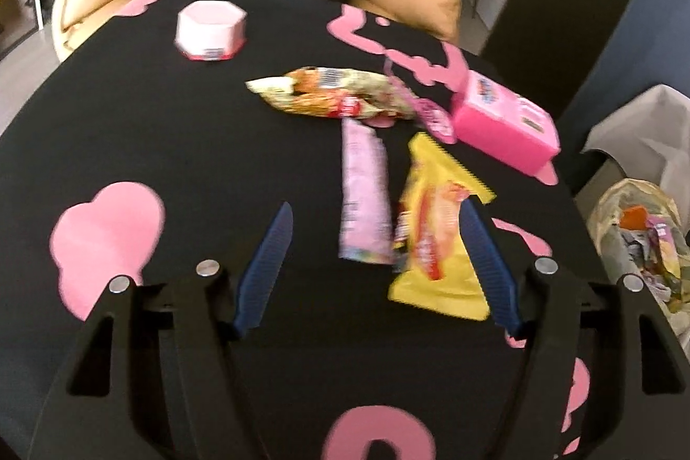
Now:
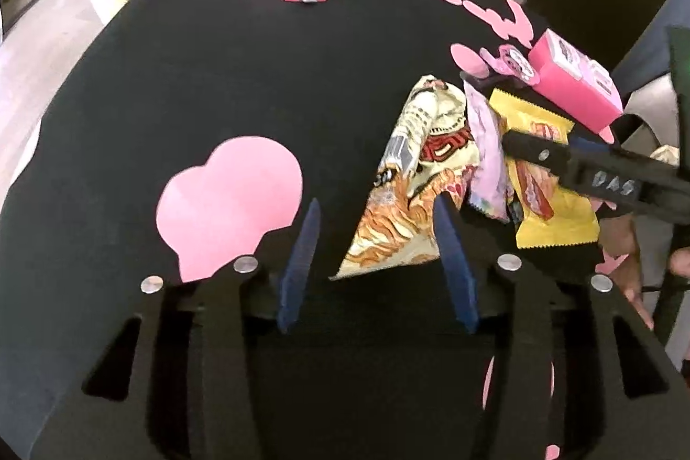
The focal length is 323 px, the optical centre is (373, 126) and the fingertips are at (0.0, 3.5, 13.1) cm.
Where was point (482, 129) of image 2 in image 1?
[360, 173]
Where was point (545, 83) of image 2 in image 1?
[458, 126]
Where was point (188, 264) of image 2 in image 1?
[69, 282]
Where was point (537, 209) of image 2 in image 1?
[427, 266]
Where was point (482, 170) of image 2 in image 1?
[356, 219]
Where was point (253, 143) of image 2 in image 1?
[128, 188]
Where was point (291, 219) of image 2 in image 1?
[147, 255]
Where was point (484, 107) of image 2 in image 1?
[367, 148]
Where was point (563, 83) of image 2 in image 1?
[479, 124]
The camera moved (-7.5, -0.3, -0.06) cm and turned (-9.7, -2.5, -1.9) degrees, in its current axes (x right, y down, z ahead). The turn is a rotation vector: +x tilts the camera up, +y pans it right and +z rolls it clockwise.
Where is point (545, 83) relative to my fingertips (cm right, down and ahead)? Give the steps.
Match in image 1: (458, 126)
Lens distortion: too large to triangulate
Depth by eye ≈ 29.2 cm
Right of the camera ≈ 17.3 cm
Down from the camera ≈ -4.4 cm
From the fingertips = (right, down, depth) − fingertips = (17.3, -4.4, 29.2) − (0.0, 3.5, 13.1) = (17.3, -7.9, 16.1) cm
Between the fingers? no
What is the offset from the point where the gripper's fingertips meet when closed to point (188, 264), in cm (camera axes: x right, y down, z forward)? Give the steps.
Match in image 1: (69, 282)
Lens distortion: too large to triangulate
Depth by eye ≈ 11.1 cm
Right of the camera ≈ -7.9 cm
Down from the camera ≈ 5.8 cm
From the fingertips = (right, down, depth) − fingertips = (-7.9, 5.8, 11.1) − (0.0, 3.5, 13.1) = (-7.9, 2.3, -2.0) cm
Between the fingers? no
